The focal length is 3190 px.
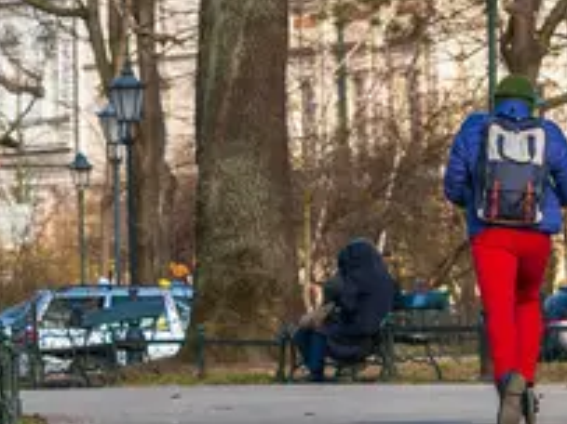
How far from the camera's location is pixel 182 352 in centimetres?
2895

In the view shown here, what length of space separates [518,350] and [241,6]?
41.8 feet

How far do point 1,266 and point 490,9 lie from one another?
51.0 meters

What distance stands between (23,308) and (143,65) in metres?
3.84

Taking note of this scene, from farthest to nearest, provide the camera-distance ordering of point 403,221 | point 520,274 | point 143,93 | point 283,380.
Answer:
1. point 403,221
2. point 143,93
3. point 283,380
4. point 520,274

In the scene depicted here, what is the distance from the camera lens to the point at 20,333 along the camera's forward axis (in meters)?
37.8

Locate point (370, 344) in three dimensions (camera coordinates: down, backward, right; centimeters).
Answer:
(111, -2666, 72)

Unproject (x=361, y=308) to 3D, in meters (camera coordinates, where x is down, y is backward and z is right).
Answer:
(0.80, -26.42, 0.65)

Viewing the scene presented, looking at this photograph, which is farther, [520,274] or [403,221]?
[403,221]

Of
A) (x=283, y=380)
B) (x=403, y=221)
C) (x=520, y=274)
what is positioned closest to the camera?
(x=520, y=274)

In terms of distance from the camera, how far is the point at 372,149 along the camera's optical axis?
199 ft

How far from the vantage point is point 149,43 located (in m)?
40.9

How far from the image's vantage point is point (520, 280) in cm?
1628

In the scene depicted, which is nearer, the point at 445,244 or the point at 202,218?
the point at 202,218

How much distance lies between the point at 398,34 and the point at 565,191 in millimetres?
29337

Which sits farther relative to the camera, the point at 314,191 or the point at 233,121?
the point at 314,191

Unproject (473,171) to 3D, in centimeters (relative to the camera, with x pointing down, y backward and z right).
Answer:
(-21, -1634, 97)

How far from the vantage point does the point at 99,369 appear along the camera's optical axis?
3067 centimetres

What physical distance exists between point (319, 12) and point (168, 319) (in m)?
7.85

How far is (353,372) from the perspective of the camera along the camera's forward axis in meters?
27.5

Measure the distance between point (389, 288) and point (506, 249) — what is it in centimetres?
1039

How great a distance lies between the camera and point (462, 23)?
47346 mm

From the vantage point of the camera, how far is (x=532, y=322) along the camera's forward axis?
639 inches
